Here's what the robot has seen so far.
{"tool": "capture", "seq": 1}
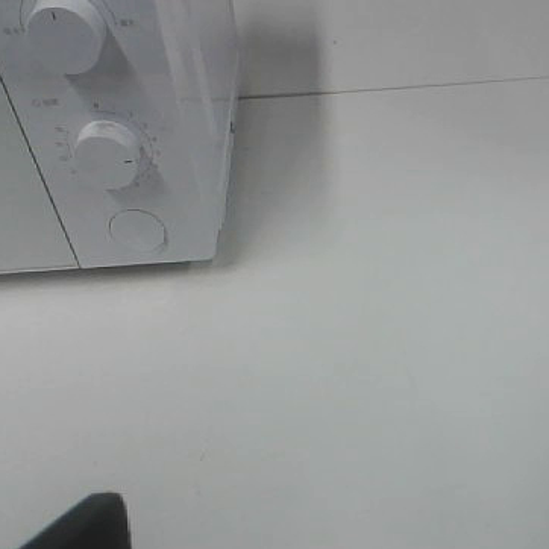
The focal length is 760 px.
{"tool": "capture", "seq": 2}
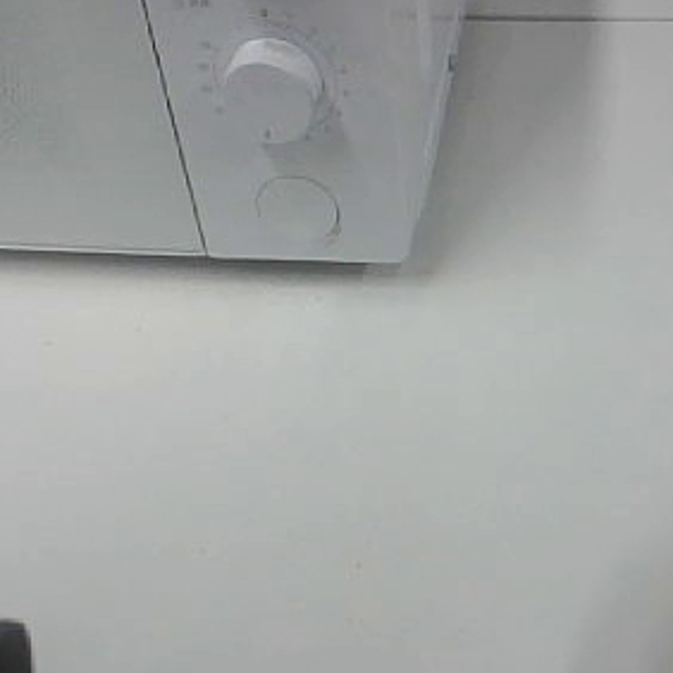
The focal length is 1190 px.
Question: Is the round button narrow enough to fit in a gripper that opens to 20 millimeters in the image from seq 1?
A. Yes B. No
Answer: B

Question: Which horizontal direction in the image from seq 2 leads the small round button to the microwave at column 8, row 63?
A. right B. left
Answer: B

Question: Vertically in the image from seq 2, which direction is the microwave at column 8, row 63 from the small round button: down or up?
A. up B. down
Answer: A

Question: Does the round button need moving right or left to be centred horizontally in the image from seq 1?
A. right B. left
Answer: A

